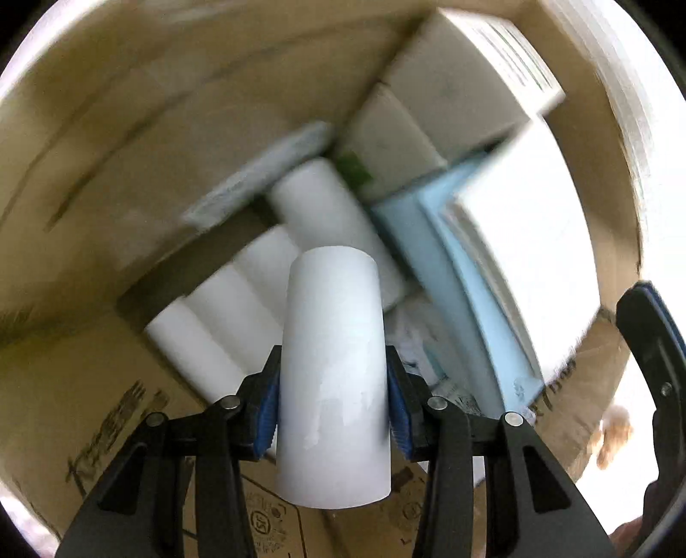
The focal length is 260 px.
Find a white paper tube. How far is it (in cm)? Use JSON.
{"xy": [334, 442], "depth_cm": 7.9}
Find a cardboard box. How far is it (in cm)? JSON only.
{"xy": [470, 78], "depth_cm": 5.0}
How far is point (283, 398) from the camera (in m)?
0.09
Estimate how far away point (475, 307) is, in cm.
8.5
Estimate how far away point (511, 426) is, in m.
0.06
